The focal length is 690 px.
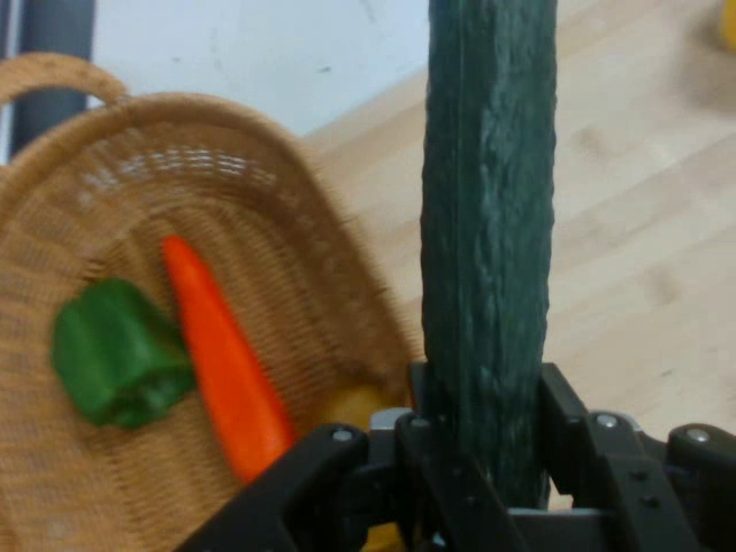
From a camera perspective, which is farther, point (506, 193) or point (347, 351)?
point (347, 351)

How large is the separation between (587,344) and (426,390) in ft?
0.905

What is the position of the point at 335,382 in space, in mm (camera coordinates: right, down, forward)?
(-20, 66, 425)

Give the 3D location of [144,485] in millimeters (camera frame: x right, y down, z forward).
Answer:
(-140, 132, 437)

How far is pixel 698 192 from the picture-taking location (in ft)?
1.358

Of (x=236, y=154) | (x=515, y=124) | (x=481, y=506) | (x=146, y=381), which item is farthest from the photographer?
(x=236, y=154)

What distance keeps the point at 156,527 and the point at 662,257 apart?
344mm

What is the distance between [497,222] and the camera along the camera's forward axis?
0.148m

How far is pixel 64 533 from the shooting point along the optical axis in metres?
0.417

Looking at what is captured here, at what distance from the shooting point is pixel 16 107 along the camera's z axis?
51.8 centimetres

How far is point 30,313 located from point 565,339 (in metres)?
0.346

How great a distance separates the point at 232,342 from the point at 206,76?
0.205 metres

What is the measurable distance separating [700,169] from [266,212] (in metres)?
0.268

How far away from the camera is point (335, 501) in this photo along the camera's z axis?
12.6cm

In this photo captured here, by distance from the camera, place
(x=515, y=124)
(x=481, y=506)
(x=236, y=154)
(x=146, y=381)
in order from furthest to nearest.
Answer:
(x=236, y=154) > (x=146, y=381) > (x=515, y=124) > (x=481, y=506)

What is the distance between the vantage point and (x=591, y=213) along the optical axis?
42.4 cm

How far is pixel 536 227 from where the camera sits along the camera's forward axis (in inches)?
5.97

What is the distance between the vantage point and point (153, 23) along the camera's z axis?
0.517 m

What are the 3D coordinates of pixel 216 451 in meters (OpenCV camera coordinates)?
(-0.094, 0.109, 0.432)

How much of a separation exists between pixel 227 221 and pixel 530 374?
34.2 cm

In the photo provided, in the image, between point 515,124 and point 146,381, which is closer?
point 515,124

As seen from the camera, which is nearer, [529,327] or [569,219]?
[529,327]

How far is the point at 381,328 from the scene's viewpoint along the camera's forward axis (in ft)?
1.280
